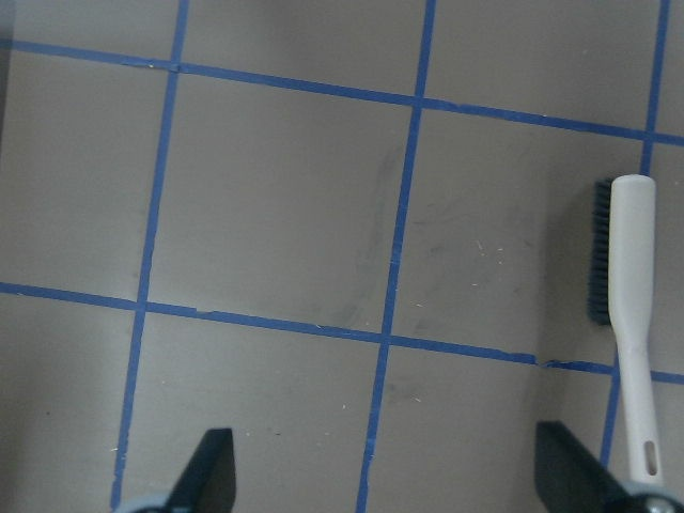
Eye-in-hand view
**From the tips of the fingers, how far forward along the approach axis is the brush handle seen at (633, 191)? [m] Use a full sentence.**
Moving straight along its axis, the tool tip reaches the level of the brush handle seen at (633, 191) after 0.292 meters.

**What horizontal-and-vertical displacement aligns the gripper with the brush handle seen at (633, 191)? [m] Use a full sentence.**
To center the brush handle seen at (633, 191) on the tool axis, the gripper moves 0.242 meters right and 0.087 meters up.

